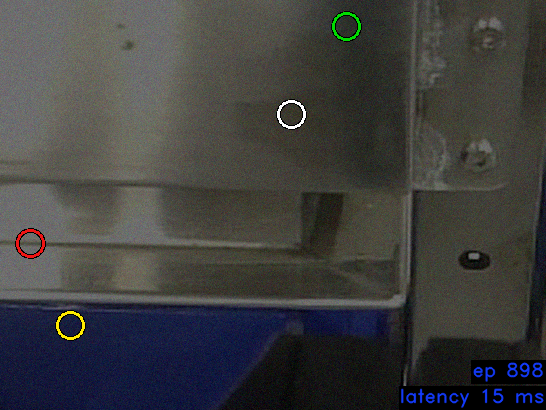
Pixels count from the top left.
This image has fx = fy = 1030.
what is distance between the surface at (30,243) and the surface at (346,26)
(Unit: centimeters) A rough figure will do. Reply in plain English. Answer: Looks like 11 centimeters.
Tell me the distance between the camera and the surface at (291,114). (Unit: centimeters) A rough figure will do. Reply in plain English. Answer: 24 centimeters or so.
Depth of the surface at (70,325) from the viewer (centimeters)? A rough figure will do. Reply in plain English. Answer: It's 91 centimeters away.
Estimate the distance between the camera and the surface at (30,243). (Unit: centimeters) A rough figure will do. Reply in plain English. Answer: It's about 28 centimeters away.
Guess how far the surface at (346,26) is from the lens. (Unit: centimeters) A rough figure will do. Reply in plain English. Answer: Roughly 23 centimeters.
